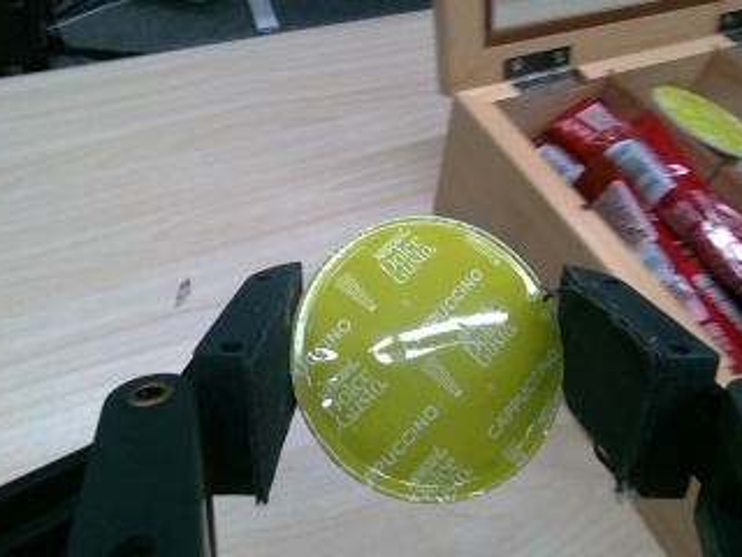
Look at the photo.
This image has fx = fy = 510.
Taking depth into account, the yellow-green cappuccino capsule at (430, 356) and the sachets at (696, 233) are one hundred thirty-four millimetres apart.
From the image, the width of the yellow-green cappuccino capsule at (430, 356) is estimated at forty-seven millimetres.
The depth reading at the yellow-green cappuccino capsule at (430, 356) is eighty-eight millimetres.
